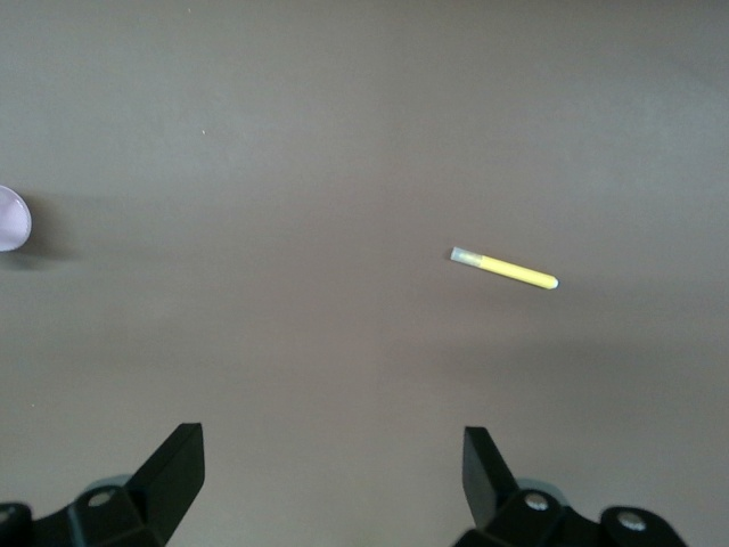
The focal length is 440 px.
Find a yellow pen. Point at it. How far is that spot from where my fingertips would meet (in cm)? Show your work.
Where the fingertips would meet: at (338, 435), depth ≈ 16.4 cm
Yellow pen: at (497, 267), depth ≈ 52.5 cm
Ahead = object depth - fingertip depth = 52.5 - 16.4 = 36.1 cm
Right of the fingertips ≈ 16.5 cm
Down from the fingertips ≈ -6.9 cm
Total distance = √(ahead² + right² + down²) = √(36.1² + 16.5² + (-6.9)²) = 40.3 cm
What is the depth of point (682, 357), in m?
0.55
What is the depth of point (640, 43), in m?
0.48
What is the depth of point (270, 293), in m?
0.55
